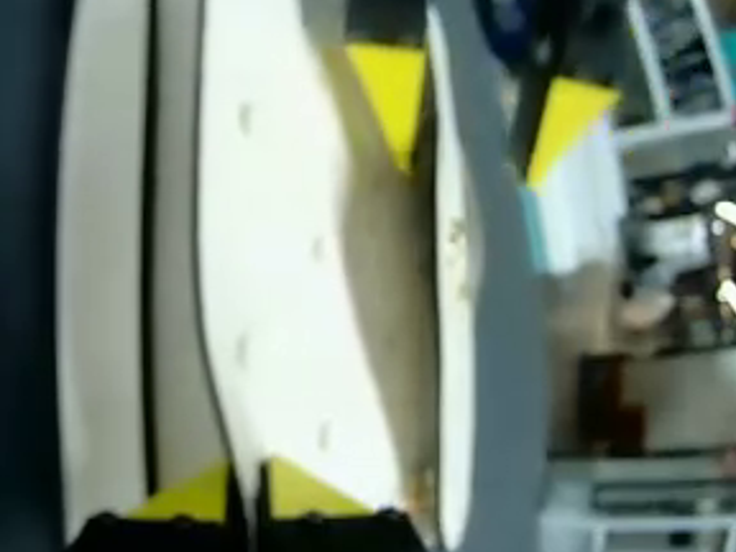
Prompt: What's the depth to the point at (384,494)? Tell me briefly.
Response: 15.7 cm, roughly.

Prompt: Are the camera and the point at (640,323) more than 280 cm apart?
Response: yes

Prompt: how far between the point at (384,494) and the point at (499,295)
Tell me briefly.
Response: Roughly 28.4 cm in a straight line.

